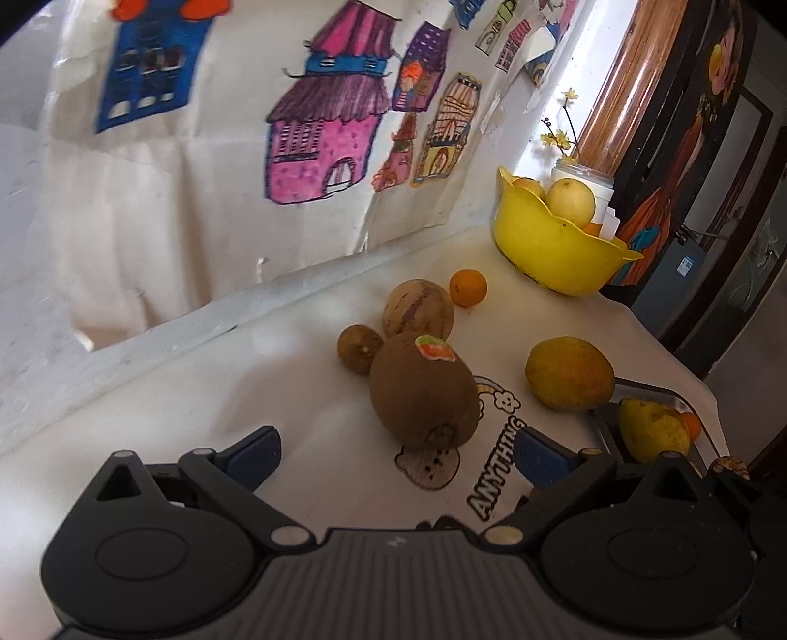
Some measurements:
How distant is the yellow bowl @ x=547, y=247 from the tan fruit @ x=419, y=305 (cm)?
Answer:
23.3cm.
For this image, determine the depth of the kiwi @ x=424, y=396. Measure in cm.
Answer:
15.5cm.
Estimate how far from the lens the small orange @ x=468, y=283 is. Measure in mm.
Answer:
302mm.
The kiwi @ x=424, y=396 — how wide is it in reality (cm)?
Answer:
4.9cm.
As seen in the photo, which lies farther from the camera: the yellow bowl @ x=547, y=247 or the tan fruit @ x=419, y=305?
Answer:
The yellow bowl.
